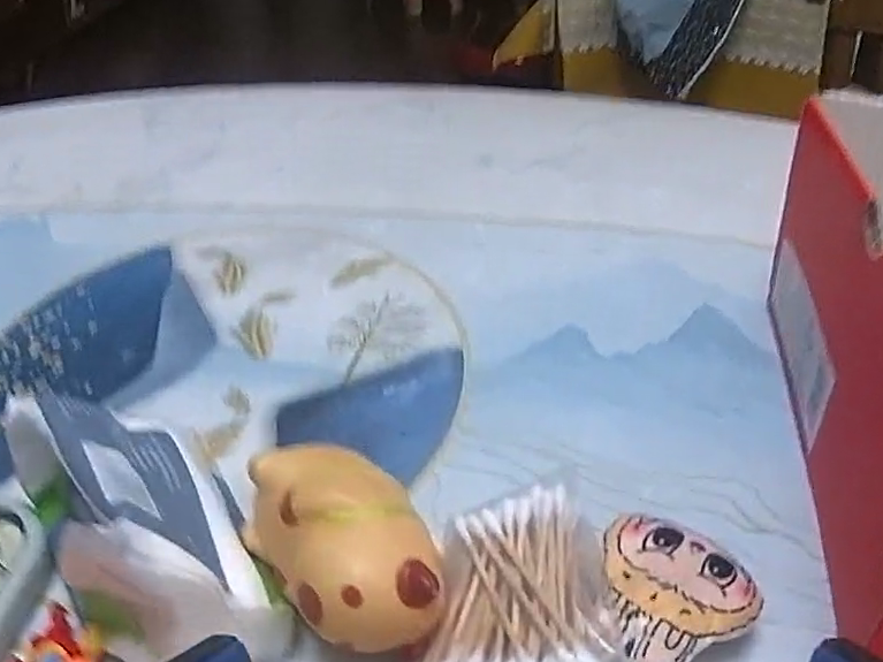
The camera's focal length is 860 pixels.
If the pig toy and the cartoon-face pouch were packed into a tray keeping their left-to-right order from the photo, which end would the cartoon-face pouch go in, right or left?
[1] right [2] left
[1]
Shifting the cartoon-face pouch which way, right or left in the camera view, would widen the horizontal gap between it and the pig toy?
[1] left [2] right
[2]
